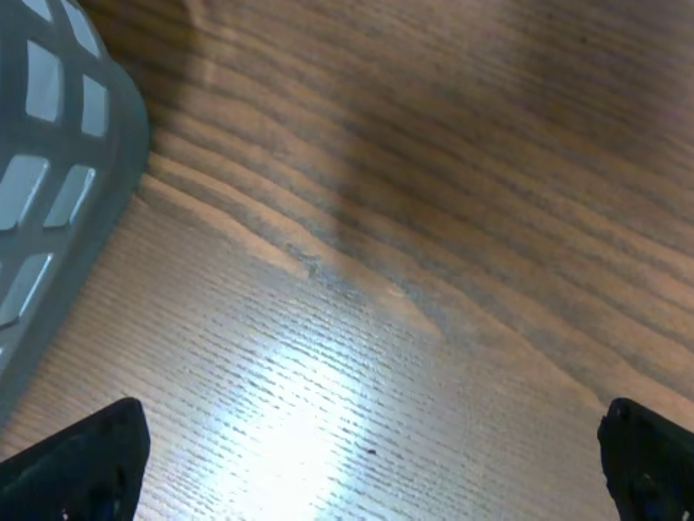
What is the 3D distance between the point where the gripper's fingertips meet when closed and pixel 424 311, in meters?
0.10

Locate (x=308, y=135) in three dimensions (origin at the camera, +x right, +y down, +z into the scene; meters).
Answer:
(-0.015, -0.051, 0.191)

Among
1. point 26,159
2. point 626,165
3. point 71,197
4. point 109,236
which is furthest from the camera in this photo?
point 109,236

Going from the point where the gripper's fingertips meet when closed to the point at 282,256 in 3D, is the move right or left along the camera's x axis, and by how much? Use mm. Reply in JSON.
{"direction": "left", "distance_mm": 30}

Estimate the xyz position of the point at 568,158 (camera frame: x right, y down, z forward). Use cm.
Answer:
(8.7, -4.0, 17.8)

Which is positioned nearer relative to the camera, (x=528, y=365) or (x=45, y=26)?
(x=45, y=26)

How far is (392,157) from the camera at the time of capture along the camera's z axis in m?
0.19

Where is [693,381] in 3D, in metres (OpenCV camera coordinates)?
(0.136, 0.048, 0.176)

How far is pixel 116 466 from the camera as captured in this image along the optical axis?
0.09 meters

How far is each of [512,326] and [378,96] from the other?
0.11 meters

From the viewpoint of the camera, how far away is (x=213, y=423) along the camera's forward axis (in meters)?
0.20

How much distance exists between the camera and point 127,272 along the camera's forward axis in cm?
20.6

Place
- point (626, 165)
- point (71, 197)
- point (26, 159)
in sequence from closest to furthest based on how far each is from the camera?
point (26, 159) → point (71, 197) → point (626, 165)

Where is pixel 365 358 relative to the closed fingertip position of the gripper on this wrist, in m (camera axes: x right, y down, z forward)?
(0.004, 0.006, 0.099)

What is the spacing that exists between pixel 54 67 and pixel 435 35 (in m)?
0.13

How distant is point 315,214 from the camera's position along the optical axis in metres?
0.19

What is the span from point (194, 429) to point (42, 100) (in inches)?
5.58

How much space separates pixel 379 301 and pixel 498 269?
4.9 centimetres

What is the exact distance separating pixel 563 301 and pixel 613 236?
3.2 centimetres

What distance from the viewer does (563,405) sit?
0.603 feet

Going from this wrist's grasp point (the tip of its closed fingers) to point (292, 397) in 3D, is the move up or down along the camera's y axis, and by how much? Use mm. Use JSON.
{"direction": "down", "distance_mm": 24}

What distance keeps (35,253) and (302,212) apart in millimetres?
92

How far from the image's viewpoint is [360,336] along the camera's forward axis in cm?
19.3

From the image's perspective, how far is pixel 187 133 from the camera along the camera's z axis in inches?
7.81

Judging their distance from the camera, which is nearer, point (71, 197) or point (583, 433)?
point (71, 197)

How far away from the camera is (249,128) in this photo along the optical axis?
19.5cm
